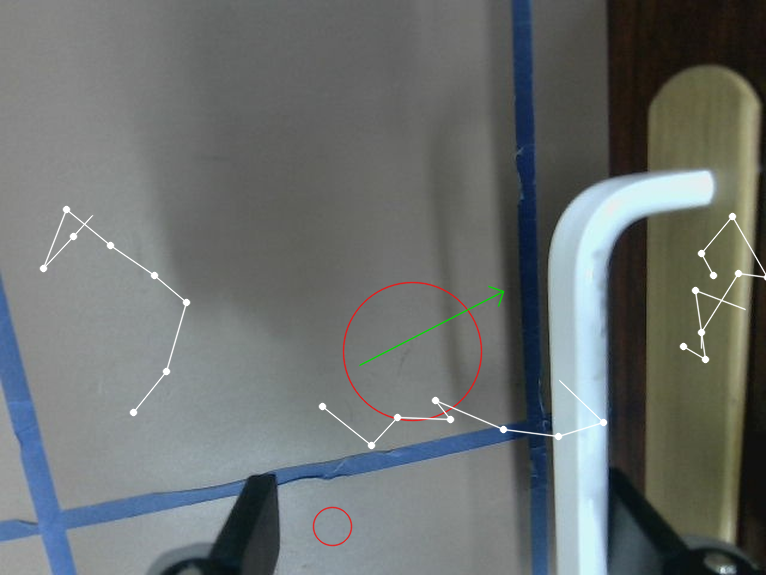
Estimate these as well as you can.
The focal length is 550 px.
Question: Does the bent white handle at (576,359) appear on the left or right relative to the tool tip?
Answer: I'd say right.

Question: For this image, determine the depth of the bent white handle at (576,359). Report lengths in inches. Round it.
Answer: I'd estimate 6 inches.

